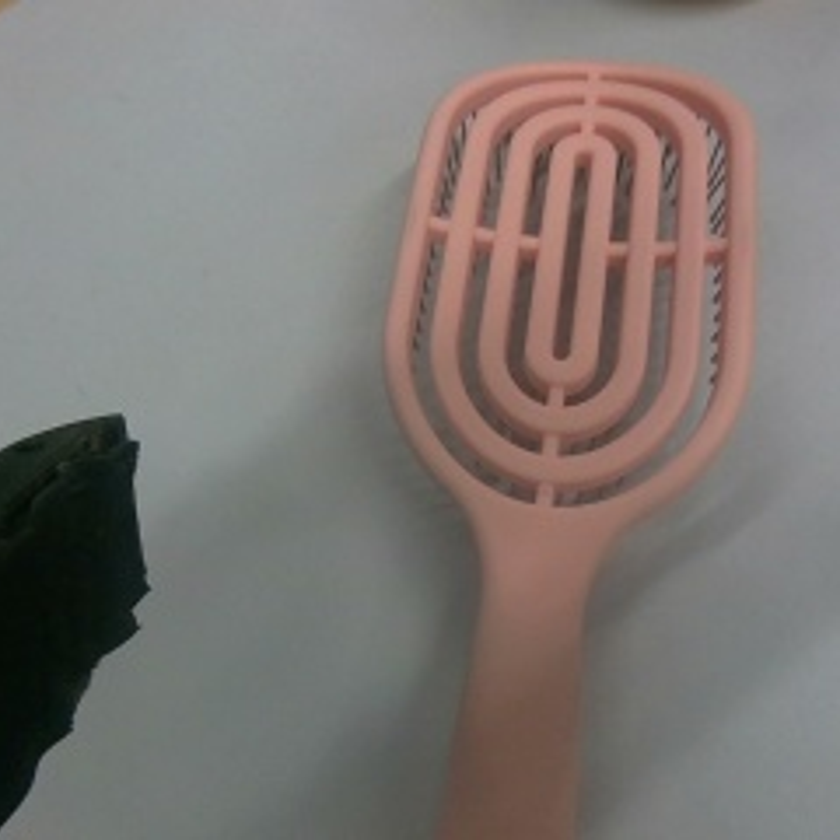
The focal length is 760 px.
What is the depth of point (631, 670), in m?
0.160
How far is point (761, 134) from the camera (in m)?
0.201
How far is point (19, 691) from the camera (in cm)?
6.7
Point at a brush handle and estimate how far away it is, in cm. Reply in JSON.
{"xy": [516, 747], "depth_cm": 13.2}
